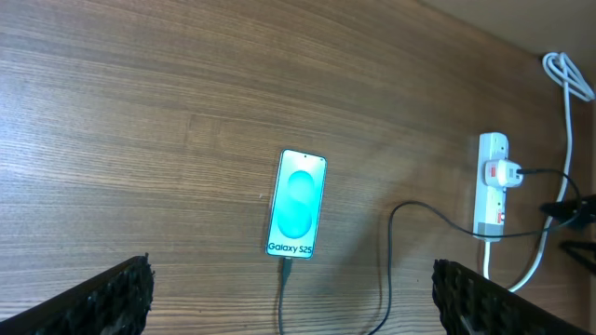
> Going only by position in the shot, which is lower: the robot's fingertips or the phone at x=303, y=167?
The robot's fingertips are lower in the shot.
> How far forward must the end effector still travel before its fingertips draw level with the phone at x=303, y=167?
Roughly 0.311m ahead of the tips.
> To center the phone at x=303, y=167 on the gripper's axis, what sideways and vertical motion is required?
Go 0.006m to the right and 0.113m down.
